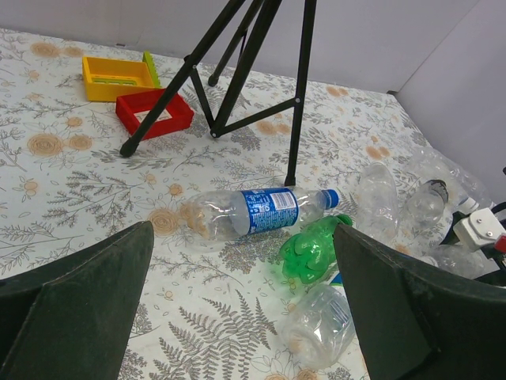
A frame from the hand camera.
Does moving the blue cap @ (330,194) rightward, as the camera sees it, eat into the gap between it and the labelled bottle @ (224,215)?
Answer: No
If a card slides sideways across the lens and the labelled bottle @ (224,215) is still visible after the blue cap @ (330,194) is hidden, which side did the card come from, right or left?
Answer: Right
Which of the gripper's sides, left or right, faces away from the green bottle @ (308,253) from the wrist camera's view?
Answer: Left
If a plan requires the green bottle @ (308,253) to be left of the gripper in the camera view, is that requirement met?
Answer: No
